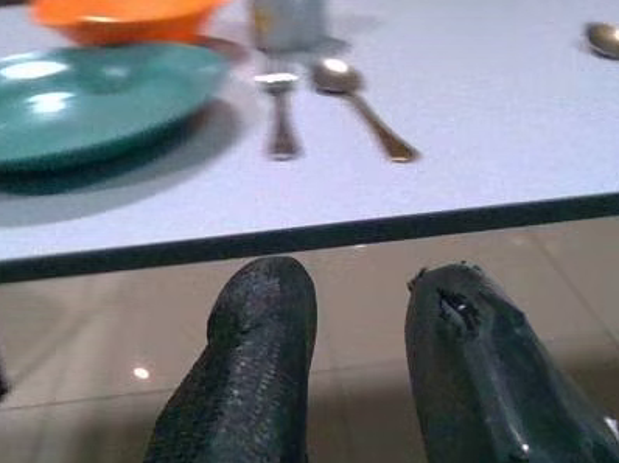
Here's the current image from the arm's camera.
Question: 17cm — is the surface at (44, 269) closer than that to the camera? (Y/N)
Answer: N

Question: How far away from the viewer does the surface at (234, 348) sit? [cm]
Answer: Maybe 7.2cm.

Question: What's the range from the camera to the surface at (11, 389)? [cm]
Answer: About 118.0cm.

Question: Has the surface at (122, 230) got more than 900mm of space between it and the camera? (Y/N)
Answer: N

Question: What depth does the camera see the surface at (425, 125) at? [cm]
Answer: Close to 43.6cm.

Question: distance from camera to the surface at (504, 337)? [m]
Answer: Its depth is about 0.072m.

